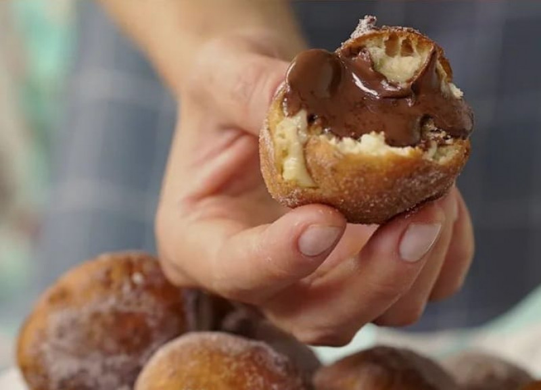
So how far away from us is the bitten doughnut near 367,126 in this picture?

0.372 m

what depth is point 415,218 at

0.392 m

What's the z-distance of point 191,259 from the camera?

0.480 m

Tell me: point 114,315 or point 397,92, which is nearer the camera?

point 397,92

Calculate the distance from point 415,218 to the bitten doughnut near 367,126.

0.037 m

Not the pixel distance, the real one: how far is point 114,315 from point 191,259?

0.040 m

